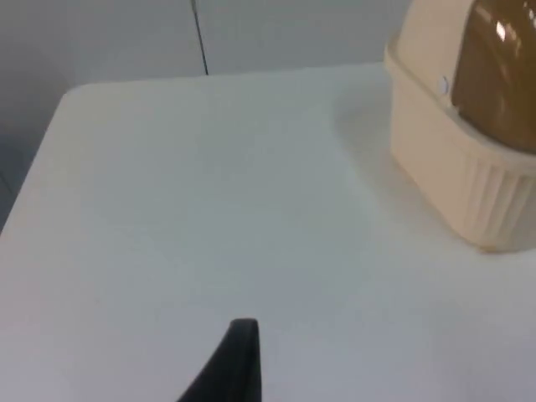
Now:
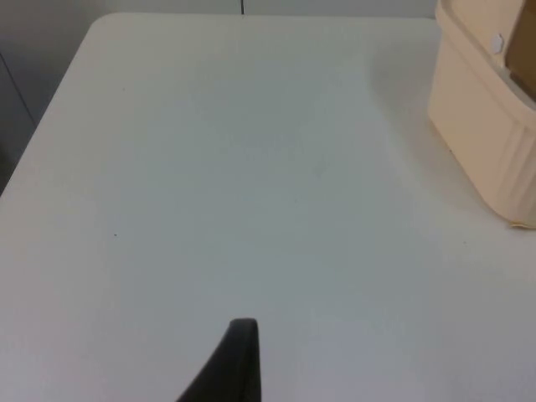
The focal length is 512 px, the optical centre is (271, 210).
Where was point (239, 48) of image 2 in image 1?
[207, 107]
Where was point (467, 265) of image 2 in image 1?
[444, 294]
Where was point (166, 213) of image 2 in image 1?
[149, 276]
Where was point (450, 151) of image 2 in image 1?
[416, 185]
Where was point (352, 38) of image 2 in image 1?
[312, 86]
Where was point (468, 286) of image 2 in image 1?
[447, 315]
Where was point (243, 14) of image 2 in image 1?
[208, 75]
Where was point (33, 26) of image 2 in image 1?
[6, 105]
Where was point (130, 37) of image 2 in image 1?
[101, 107]
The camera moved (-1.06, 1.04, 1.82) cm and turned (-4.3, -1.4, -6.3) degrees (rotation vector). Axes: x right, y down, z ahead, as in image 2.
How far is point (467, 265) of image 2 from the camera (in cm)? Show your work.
Same point in image 1: (444, 294)
Lens distortion: small
Corrected for the turn = (444, 294) rotated by (4.3, 1.4, 6.3) degrees = (448, 275)
Parallax in x = 448 - 467 = -19 px
Pixels from centre = 448 - 271 = 177 px
Depth = (focal length * move right - pixels from centre * move ahead) / parallax = (512 * (-1.06) - 177 * 1.82) / (-19) = (-542.72 - 322.14) / (-19) = -864.86 / (-19) = 45.5 cm
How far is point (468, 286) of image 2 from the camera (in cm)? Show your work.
Same point in image 1: (447, 315)
Lens distortion: small
Corrected for the turn = (447, 315) rotated by (4.3, 1.4, 6.3) degrees = (448, 295)
Parallax in x = 448 - 468 = -20 px
Pixels from centre = 448 - 271 = 177 px
Depth = (focal length * move right - pixels from centre * move ahead) / parallax = (512 * (-1.06) - 177 * 1.82) / (-20) = (-542.72 - 322.14) / (-20) = -864.86 / (-20) = 43.2 cm
